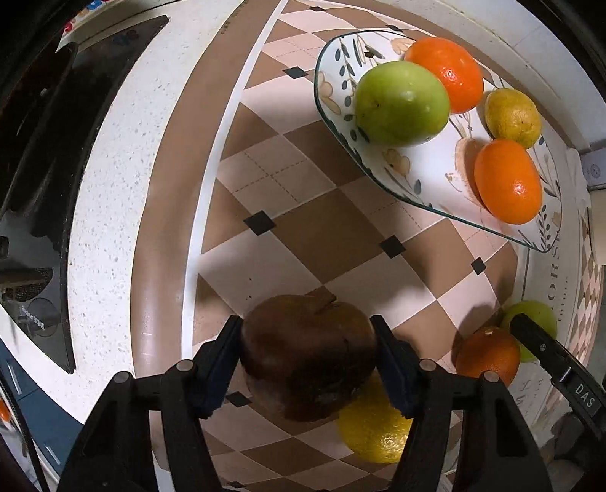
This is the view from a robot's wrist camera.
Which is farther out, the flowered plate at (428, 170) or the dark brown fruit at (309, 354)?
the flowered plate
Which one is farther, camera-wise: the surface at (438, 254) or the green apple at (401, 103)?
the surface at (438, 254)
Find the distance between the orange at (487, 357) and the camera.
103 millimeters
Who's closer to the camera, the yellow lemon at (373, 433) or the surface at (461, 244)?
the yellow lemon at (373, 433)
